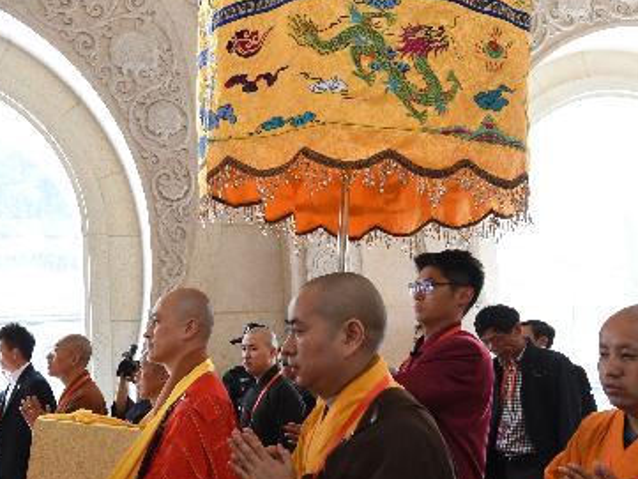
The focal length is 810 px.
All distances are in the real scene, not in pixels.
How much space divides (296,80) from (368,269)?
3135mm

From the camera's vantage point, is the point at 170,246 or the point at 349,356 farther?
the point at 170,246

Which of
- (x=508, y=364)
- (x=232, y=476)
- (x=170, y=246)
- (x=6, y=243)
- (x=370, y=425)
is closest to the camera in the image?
(x=370, y=425)

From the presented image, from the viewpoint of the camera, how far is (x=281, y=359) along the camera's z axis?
3997 mm

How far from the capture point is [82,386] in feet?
12.3

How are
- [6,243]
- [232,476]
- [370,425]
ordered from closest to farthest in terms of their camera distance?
[370,425], [232,476], [6,243]

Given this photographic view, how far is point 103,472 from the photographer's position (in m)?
2.24

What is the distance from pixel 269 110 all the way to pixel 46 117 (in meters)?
3.69

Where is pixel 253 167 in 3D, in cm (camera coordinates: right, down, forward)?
(-21, -22, 253)

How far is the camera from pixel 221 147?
262 centimetres

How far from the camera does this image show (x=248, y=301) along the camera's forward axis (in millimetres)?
5383

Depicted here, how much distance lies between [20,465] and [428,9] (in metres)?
2.89

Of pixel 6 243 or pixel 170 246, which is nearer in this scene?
pixel 170 246

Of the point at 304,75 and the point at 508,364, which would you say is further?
the point at 508,364

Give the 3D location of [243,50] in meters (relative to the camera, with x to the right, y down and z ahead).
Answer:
(-0.25, -0.59, 2.61)

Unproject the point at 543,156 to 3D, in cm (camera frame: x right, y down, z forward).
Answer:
(248, -91, 990)

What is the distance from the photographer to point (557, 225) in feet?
34.1

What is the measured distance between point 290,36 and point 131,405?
9.38 ft

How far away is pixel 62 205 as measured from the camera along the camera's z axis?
9.64m

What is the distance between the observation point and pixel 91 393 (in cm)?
378

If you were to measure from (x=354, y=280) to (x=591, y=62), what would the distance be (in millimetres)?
6287

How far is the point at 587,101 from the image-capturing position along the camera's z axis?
7.71m

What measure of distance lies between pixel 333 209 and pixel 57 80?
303cm
